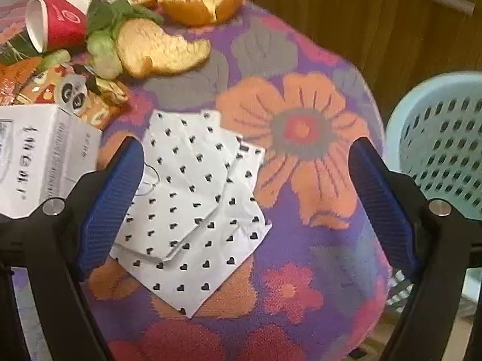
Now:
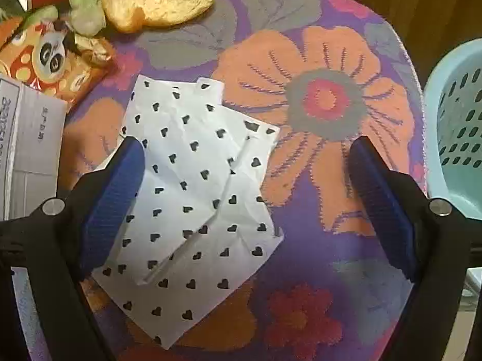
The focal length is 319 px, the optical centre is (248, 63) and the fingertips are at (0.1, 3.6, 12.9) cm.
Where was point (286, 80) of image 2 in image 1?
[269, 116]
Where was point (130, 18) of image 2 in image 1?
[140, 65]
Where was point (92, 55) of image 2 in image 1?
[112, 96]
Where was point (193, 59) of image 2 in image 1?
[195, 100]
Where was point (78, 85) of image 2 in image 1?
[98, 120]
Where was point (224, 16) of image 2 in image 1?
[217, 65]
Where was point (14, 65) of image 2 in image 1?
[38, 100]
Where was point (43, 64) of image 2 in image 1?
[65, 101]
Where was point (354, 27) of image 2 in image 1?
[325, 72]
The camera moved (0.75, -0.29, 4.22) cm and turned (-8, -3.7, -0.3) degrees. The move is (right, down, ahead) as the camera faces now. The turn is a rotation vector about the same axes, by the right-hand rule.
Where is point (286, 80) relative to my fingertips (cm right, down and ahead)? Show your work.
Match in image 1: (269, 116)
Lens distortion: small
Without the rotation = (269, 116) rotated by (8, 3.7, 0.3) degrees = (289, 71)
Parallax in y = 71 − 80 = -9 px, too small to triangulate
Estimated depth ≈ 15.2 cm
Right of the camera = (x − centre x) × depth ÷ focal length = (286 − 248) × 15.2 ÷ 319 = 1.8 cm
Down from the camera = (y − centre y) × depth ÷ focal length = (80 − 63) × 15.2 ÷ 319 = 0.8 cm
From the fingertips = (right, down, depth) − fingertips = (1.8, 0.8, 15.2) − (0.1, 3.6, 12.9) = (1.7, -2.8, 2.3) cm
Would closing now pinch that exact spot? no
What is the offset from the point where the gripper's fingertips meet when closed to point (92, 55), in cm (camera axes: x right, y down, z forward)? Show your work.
Match in image 1: (112, 96)
Lens distortion: significant, but it mostly cancels in the depth
Without the rotation = (112, 96) rotated by (8, 3.7, 0.3) degrees = (136, 50)
Parallax in x = 136 − 92 = 44 px
Pixels from centre = 136 − 248 = -112 px
Depth = (focal length × move right − pixels from centre × move ahead) ÷ parallax = (319 × 0.75 − (-112) × 4.22) ÷ 44 = (239.25 − (-472.64)) ÷ 44 = 711.89 ÷ 44 = 16.2 cm
Right of the camera ≈ -8.6 cm
Down from the camera ≈ -0.4 cm
From the fingertips = (right, down, depth) − fingertips = (-8.6, -0.4, 16.2) − (0.1, 3.6, 12.9) = (-8.7, -4.0, 3.3) cm
Would closing now pinch that exact spot? no
